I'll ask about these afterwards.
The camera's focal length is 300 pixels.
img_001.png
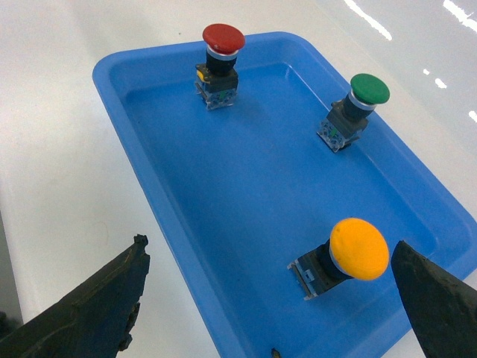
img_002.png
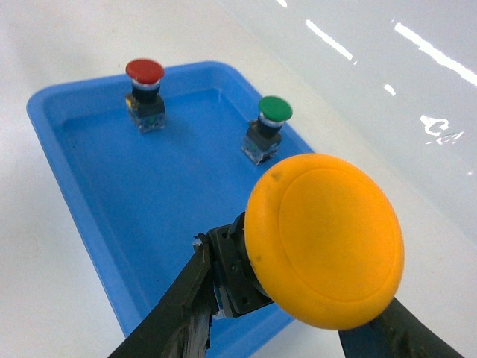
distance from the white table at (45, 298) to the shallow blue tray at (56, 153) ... 12.5 centimetres
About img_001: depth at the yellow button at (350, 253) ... 17.1 centimetres
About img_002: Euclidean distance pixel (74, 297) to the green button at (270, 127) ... 23.6 centimetres
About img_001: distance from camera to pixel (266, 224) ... 25.3 centimetres
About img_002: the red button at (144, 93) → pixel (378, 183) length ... 32.2 centimetres
